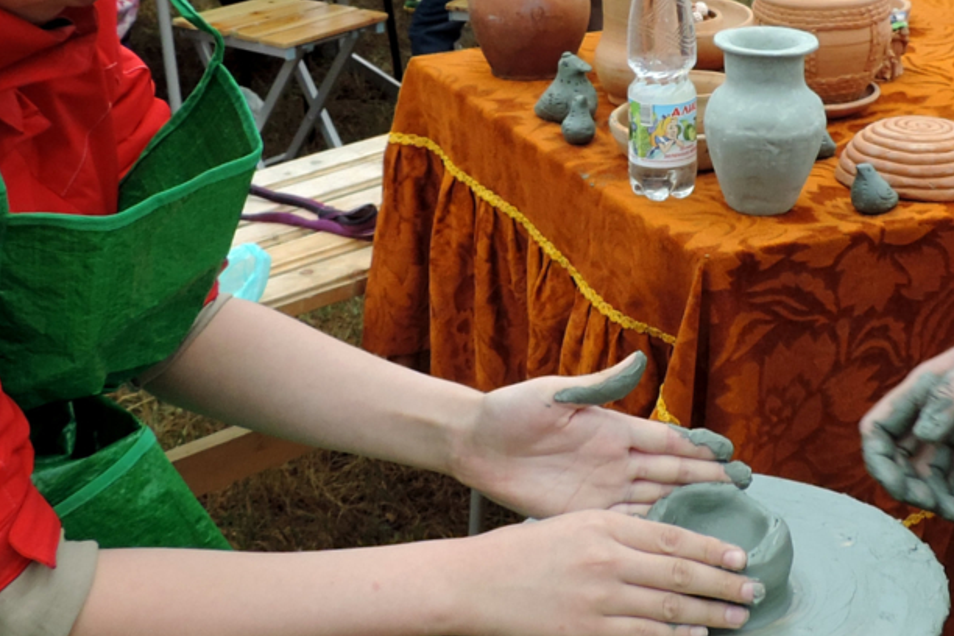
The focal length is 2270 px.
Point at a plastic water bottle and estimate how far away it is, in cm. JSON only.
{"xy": [663, 78], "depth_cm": 169.4}
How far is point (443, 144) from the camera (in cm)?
201.3
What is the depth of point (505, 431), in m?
1.20
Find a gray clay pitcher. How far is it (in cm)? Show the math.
Position in the image: (766, 117)
Endpoints: (761, 214), (767, 28)
Apparent size = sqrt((767 - 761)^2 + (214 - 28)^2) = 186 px
Real size ≈ 13.4 cm
Depth = focal length * real size / apparent size = 2270 * 13.4 / 186 = 163.5 cm
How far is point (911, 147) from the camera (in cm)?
170.5
